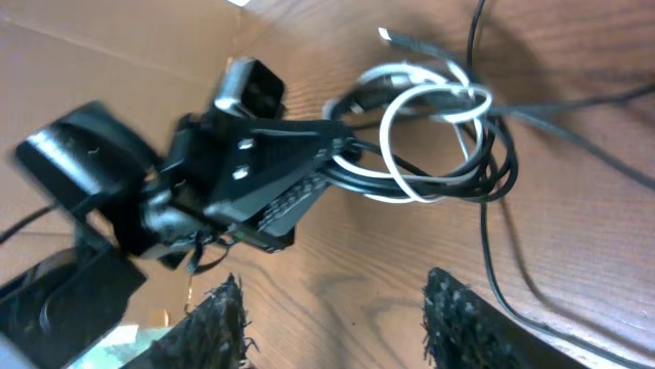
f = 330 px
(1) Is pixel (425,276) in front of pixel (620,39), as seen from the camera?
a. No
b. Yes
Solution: a
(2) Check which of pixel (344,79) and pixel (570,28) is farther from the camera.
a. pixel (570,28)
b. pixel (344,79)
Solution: b
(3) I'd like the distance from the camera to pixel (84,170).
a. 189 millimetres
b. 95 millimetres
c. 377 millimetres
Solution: a
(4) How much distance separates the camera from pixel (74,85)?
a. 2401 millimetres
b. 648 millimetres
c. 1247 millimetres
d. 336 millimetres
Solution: b
